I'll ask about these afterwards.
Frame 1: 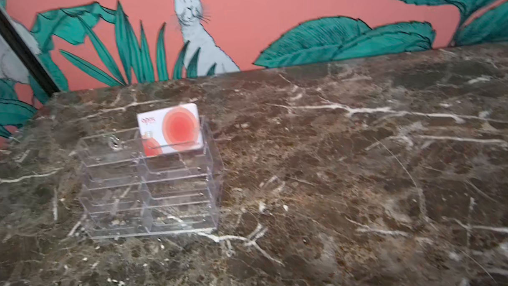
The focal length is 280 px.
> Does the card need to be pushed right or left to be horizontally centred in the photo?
right
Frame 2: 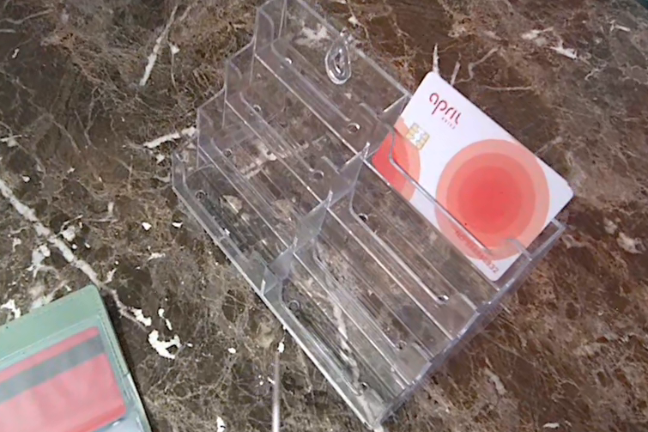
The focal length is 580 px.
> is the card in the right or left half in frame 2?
right
